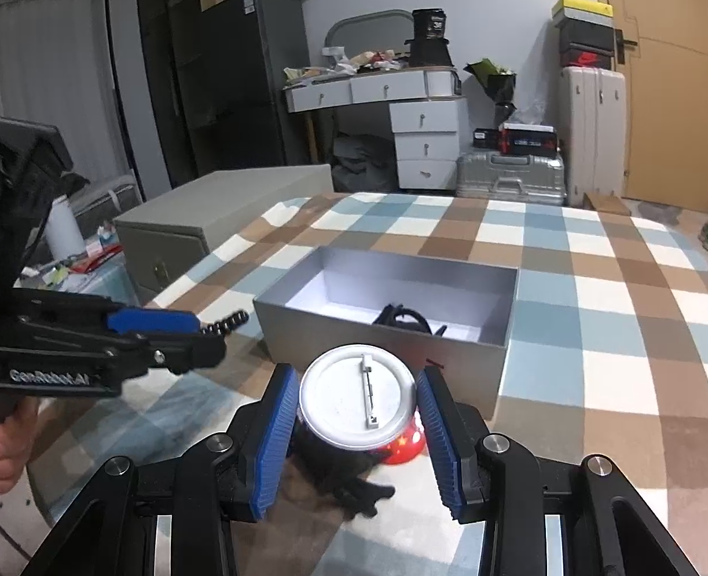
[request] I want to know how far the spot at <131, 35> is from the camera. Tell me briefly.
[reply] Depth: 1.97 metres.
[request] The spot at <327, 133> or the spot at <241, 537>, which one's closer? Answer in a sentence.
[reply] The spot at <241, 537> is the nearer one.
[request] Distance to the spot at <202, 172> exceeds distance to the spot at <655, 232> by how much? Tell me briefly.
[reply] Roughly 2.02 metres.
[request] Of the spot at <514, 417> and the spot at <457, 15>, which lies nearer to the camera? Tell me briefly.
[reply] Going with the spot at <514, 417>.
